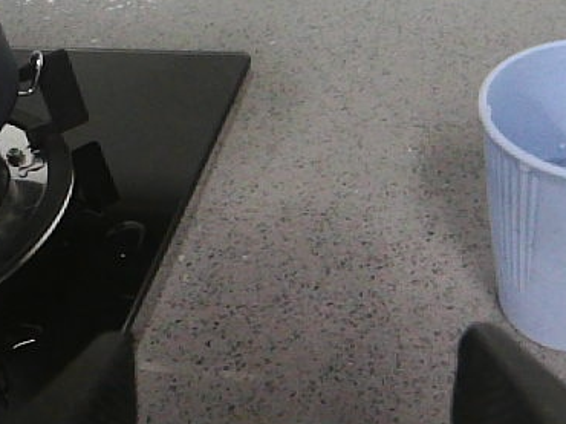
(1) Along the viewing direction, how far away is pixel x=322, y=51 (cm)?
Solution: 49.8
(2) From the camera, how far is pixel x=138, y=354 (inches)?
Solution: 13.3
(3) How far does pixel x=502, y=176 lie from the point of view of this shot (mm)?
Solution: 260
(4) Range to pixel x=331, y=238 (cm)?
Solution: 37.7
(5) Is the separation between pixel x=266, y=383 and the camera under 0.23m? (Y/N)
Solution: N
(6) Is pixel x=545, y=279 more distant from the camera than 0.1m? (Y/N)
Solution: Y
